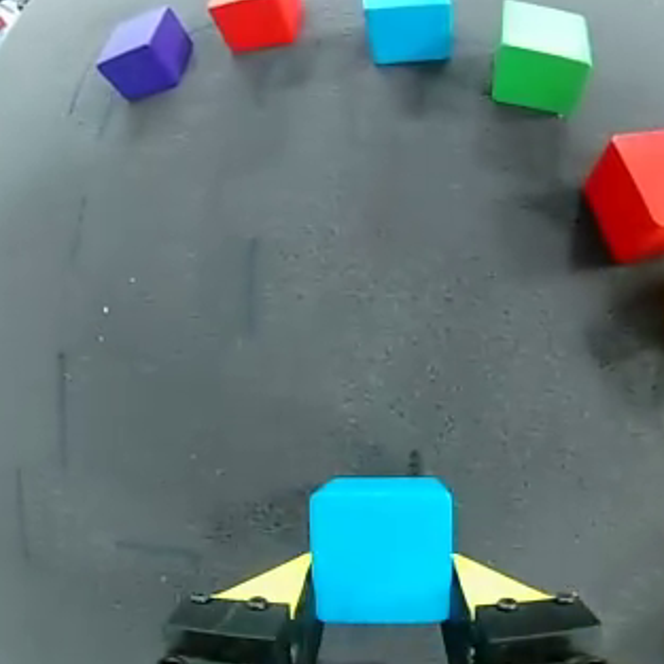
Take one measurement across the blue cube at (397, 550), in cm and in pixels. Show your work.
Actual span ≈ 3.1 cm
Edges: (310, 550), (452, 550)
Apparent span = 452 - 310 = 142 px
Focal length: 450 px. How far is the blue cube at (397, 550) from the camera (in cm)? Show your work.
Distance = focal length × actual span / apparent span = 450 × 3.1 / 142 = 9.8 cm
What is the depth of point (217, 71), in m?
0.149
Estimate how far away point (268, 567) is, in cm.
12.8
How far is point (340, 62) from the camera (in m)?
0.143
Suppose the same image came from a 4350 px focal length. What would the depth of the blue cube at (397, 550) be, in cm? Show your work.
Distance = focal length × actual span / apparent span = 4350 × 3.1 / 142 = 95.0 cm
